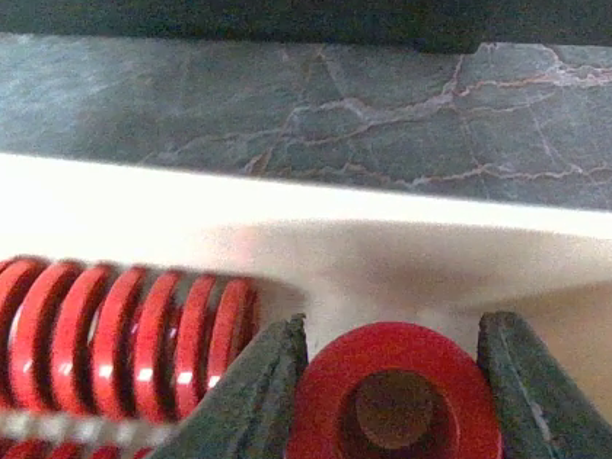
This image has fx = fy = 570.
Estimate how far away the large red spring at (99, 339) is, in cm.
10.5
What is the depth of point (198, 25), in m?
0.146
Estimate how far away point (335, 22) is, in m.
0.143
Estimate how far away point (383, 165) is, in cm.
14.8
